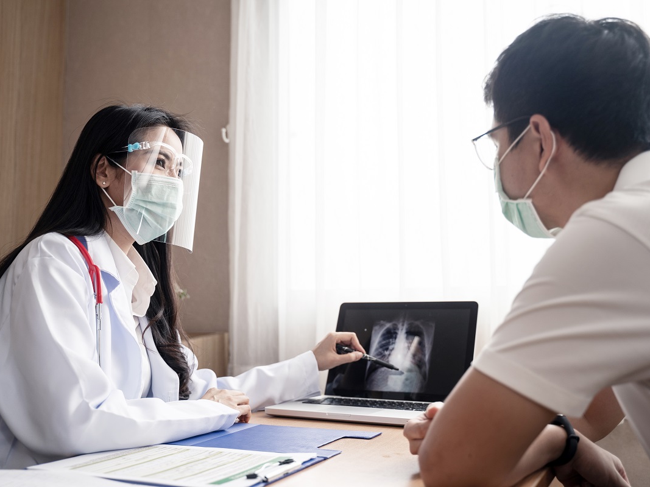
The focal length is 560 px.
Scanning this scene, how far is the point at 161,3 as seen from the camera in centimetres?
277

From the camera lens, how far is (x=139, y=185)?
143 cm

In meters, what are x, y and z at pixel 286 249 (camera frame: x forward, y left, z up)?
(2.38, 0.17, -0.03)

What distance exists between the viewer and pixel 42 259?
44.4 inches

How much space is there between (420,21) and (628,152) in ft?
5.36

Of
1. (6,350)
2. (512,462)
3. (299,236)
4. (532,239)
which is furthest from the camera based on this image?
(299,236)

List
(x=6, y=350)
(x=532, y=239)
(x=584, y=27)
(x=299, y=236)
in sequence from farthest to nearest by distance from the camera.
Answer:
1. (x=299, y=236)
2. (x=532, y=239)
3. (x=6, y=350)
4. (x=584, y=27)

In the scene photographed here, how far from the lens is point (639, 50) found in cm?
79

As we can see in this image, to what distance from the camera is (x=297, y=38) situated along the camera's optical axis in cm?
247

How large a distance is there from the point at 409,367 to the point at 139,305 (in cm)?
75

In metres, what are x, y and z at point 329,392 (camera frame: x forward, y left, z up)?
(1.59, -0.01, -0.42)

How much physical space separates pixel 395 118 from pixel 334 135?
10.3 inches

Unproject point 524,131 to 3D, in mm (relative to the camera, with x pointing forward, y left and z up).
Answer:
(854, -302, 170)

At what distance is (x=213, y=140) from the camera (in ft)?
8.53

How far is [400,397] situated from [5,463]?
915mm

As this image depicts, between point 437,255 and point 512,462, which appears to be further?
point 437,255

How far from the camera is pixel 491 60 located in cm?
211

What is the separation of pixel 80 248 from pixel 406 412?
2.67 feet

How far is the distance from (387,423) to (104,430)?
580mm

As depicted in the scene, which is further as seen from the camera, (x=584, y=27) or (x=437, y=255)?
(x=437, y=255)

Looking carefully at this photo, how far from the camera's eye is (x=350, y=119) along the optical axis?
7.65 ft

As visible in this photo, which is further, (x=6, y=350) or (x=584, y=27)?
(x=6, y=350)

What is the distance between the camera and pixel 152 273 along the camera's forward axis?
1666 mm
